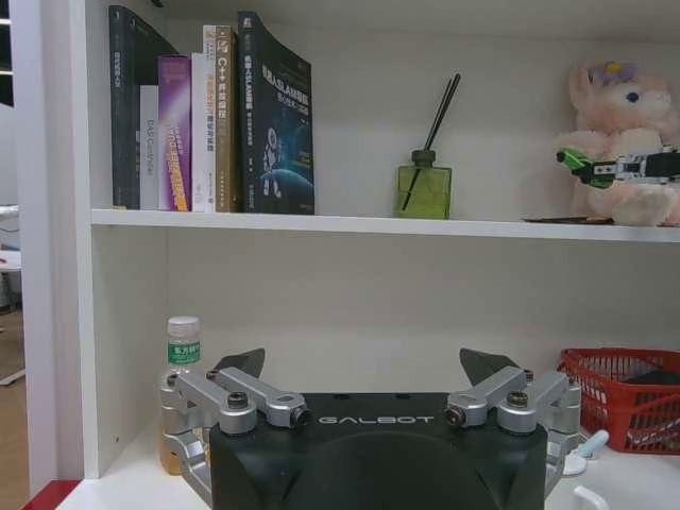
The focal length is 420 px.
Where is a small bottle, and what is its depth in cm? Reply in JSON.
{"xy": [423, 185], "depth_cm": 70.5}
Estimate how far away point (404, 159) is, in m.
0.74
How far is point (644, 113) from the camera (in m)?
0.64
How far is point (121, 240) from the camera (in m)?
0.58
